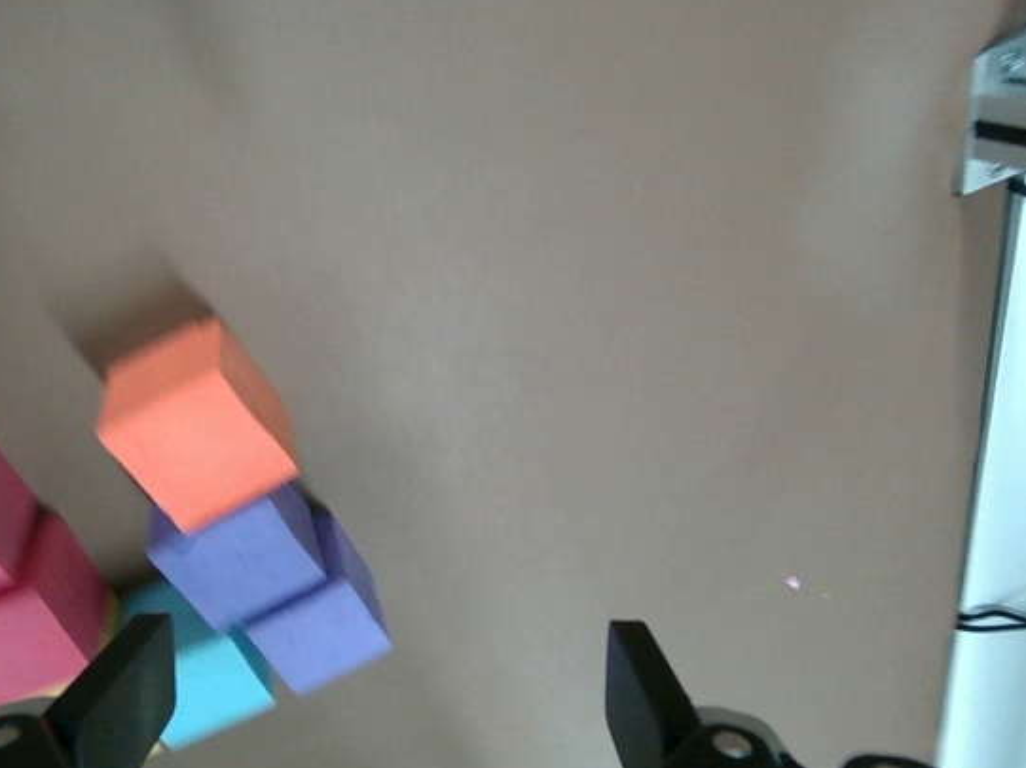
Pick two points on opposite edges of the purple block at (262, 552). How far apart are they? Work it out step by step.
True size ≈ 7.3 cm
Edges: (163, 575), (316, 541)
Apparent size = √((316 − 163)² + (575 − 541)²) = 157 px
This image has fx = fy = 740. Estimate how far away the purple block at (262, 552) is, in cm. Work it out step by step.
Depth = focal length × true size ÷ apparent size = 740 × 7.3 ÷ 157 = 34.4 cm
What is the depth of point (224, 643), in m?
0.372
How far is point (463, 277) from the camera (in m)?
0.374
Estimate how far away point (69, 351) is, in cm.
33.8
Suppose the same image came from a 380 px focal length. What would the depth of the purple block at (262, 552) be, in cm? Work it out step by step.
Depth = focal length × true size ÷ apparent size = 380 × 7.3 ÷ 157 = 17.7 cm
